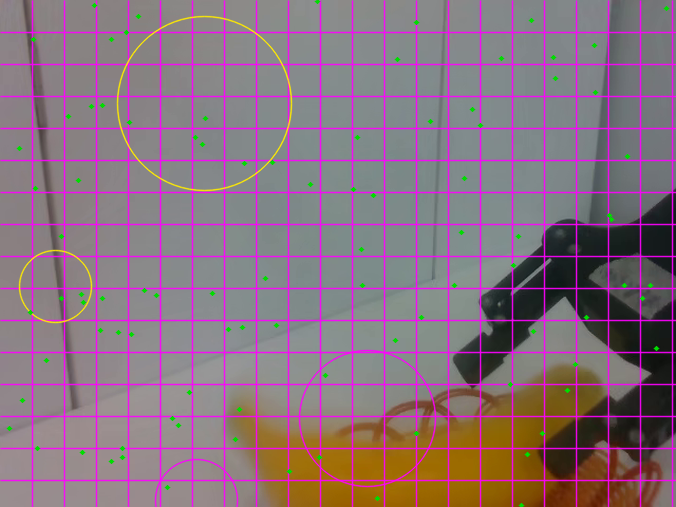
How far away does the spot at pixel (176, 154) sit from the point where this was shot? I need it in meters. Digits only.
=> 0.433
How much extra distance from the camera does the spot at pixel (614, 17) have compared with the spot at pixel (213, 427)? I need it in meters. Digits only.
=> 0.464
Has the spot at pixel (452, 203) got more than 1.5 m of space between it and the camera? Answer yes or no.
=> no
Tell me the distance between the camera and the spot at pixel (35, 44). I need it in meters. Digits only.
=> 0.357
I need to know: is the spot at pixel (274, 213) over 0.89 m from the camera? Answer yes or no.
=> no
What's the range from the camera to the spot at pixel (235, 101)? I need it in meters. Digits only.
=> 0.458
